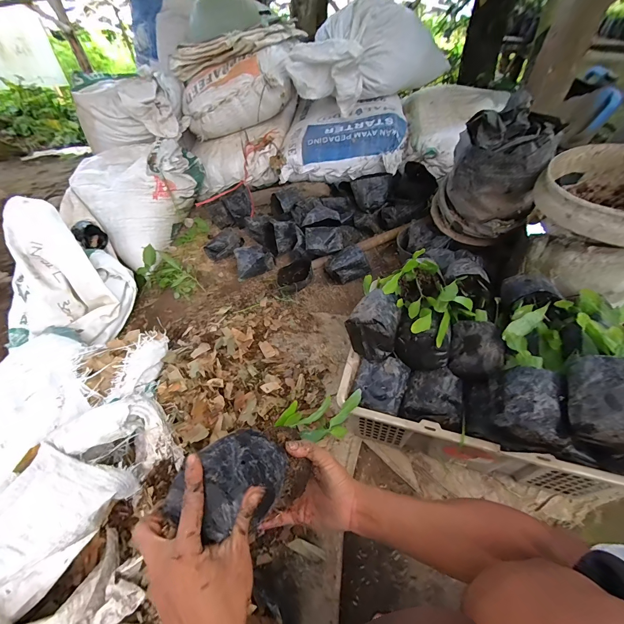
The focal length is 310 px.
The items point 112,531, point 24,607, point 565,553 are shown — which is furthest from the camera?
point 112,531

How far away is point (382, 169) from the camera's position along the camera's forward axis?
41.98 inches

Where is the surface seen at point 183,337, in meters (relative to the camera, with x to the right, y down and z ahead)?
(-0.352, 0.069, 0.835)

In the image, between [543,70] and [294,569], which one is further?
[543,70]

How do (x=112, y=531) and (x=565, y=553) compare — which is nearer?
(x=565, y=553)

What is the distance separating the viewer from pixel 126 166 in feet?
3.39

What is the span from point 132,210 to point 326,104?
2.785ft

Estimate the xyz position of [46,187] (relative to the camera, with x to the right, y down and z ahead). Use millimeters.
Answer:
(-1414, -663, 1624)

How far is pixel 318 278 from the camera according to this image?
955 millimetres

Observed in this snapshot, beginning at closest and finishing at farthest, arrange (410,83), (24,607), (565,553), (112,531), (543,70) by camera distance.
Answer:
(565,553) < (24,607) < (112,531) < (543,70) < (410,83)

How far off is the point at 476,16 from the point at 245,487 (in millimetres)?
2310

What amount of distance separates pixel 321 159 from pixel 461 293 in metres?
0.76

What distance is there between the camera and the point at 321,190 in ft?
3.69

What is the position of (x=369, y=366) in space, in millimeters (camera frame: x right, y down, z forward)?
(106, 100, 562)

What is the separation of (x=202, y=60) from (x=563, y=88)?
125.6 centimetres

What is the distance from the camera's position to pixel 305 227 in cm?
97.6

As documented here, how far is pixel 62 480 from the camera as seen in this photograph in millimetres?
449

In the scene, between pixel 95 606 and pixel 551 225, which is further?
pixel 551 225

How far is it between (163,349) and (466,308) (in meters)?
0.65

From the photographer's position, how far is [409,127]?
114.4cm

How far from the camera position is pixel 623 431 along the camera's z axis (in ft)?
1.16

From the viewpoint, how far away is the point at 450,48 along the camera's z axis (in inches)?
74.68

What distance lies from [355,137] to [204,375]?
3.030 ft
